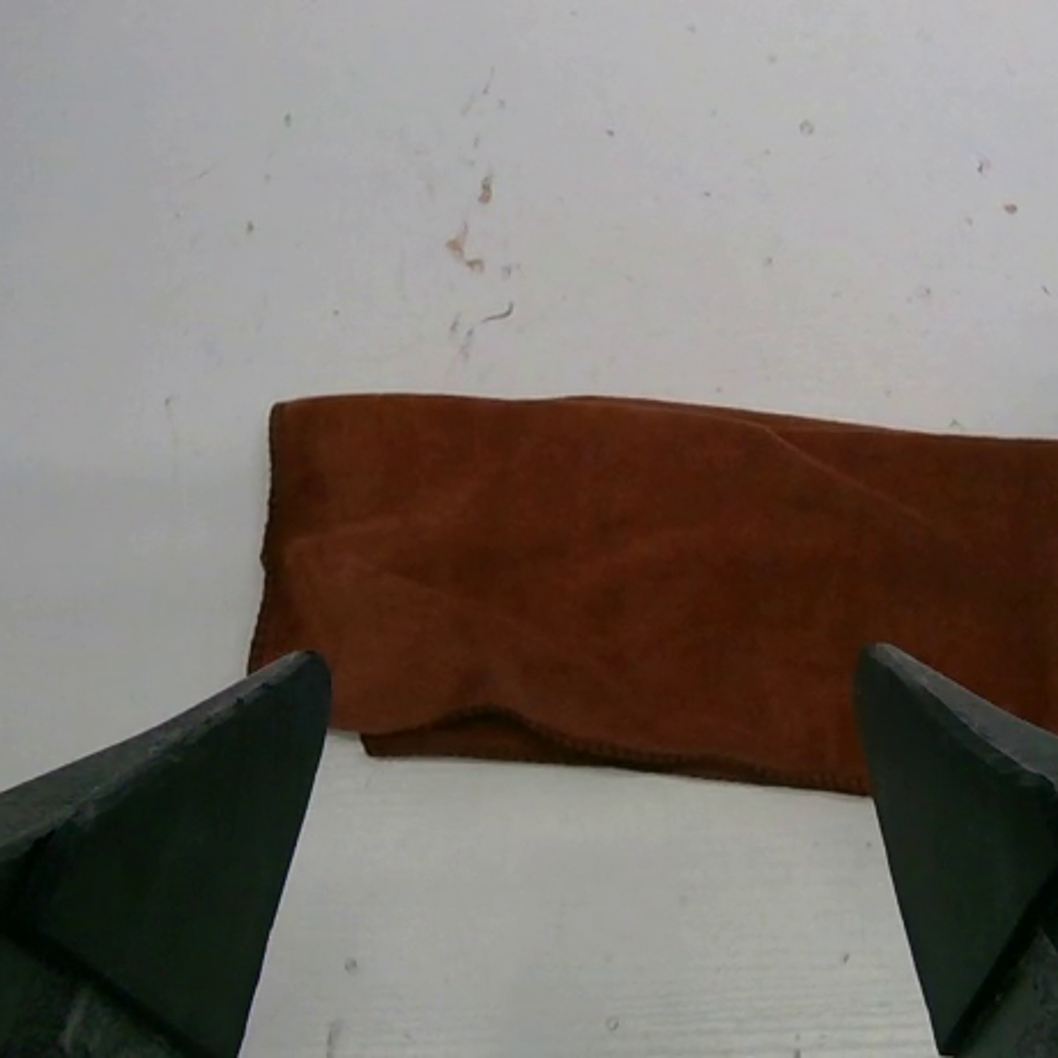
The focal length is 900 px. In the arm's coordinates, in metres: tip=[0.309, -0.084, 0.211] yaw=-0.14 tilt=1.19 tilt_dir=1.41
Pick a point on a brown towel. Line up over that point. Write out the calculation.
Brown towel: at (553, 580)
Spot straight below the gripper: (584, 760)
Error right in the image: about -0.014 m
Error up in the image: about 0.067 m
Image right, in the arm's axes = (cos(yaw), sin(yaw)) = (cos(-0.14), sin(-0.14)) = (0.990, -0.140)
Image up, in the arm's axes = (-sin(yaw), cos(yaw)) = (0.140, 0.990)
Move = error right * image right + error up * image up = -0.014 * (0.990, -0.140) + 0.067 * (0.140, 0.990) = (-0.004, 0.068) m
New position = tip + move = (0.309, -0.084) + (-0.004, 0.068) = (0.305, -0.016) m
Length of the move = sqrt((-0.004)^2 + 0.068^2) = 0.068 m
Lined up to begin with (within 0.02 m)? 0.068 >= 0.02, so no
